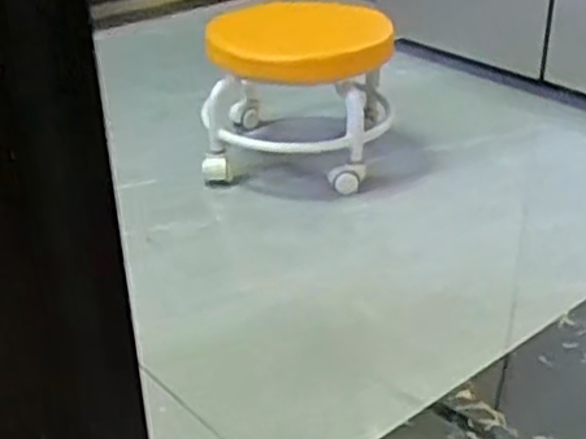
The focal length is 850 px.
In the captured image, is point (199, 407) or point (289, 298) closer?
point (199, 407)

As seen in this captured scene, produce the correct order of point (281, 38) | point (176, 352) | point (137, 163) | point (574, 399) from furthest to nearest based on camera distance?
1. point (137, 163)
2. point (281, 38)
3. point (176, 352)
4. point (574, 399)

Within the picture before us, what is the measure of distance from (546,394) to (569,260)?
11.79 inches

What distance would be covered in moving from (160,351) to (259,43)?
504 mm

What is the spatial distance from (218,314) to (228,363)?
0.274 feet

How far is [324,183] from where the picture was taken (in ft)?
3.793

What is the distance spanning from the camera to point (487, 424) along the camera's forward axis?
731 mm

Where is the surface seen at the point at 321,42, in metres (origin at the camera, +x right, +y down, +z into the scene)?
(0.042, -0.259, 1.245)

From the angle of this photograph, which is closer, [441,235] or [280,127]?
[441,235]

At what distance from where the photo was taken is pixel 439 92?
1.322 m

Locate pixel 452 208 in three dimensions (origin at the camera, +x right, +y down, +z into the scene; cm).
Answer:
(21.2, -1.5, 112.6)

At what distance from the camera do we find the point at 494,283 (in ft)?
3.279

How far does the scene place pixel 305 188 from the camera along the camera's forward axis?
1154 mm

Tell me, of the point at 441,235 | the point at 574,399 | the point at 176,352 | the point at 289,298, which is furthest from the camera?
the point at 441,235

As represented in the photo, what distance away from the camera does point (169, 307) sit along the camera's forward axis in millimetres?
938

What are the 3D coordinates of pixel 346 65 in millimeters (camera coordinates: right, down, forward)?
(67, -194, 1073)

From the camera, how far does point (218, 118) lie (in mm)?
1254

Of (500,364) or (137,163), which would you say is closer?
(500,364)

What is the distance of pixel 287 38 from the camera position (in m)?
1.203

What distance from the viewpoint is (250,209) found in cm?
113.1

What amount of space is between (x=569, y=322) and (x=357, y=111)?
39.8cm

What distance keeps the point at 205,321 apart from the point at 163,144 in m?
0.518

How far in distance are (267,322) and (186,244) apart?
19.2cm
